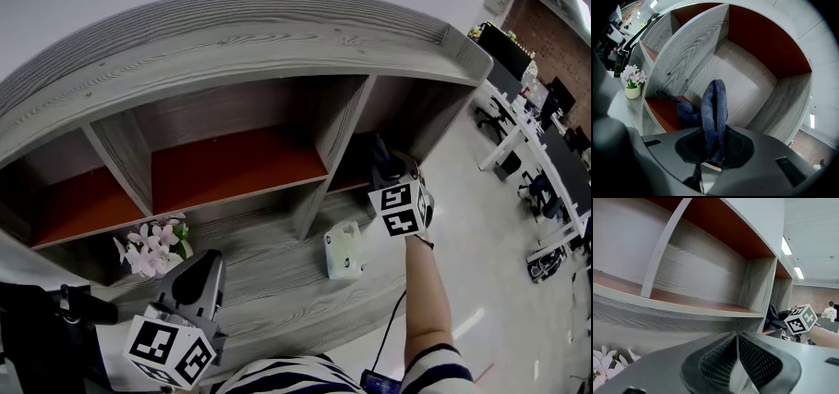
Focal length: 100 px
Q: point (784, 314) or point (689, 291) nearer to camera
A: Point (689, 291)
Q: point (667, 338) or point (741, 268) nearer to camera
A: Point (667, 338)
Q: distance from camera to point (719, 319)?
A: ~34.5 centimeters
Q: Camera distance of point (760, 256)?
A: ~31.8 centimeters
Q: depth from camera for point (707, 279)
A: ~30.8 centimeters
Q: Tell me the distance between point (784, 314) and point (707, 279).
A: ~35.6 centimeters
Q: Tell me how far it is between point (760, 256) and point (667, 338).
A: ~40.8 centimeters
